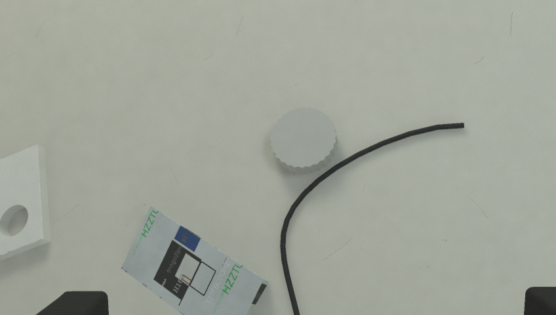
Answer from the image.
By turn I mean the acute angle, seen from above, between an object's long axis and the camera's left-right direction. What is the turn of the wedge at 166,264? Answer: 32°.
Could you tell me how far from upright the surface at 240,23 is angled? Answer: 90°.
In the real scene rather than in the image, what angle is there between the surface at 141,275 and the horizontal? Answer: 17°.
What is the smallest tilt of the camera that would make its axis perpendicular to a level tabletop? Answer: 26°.
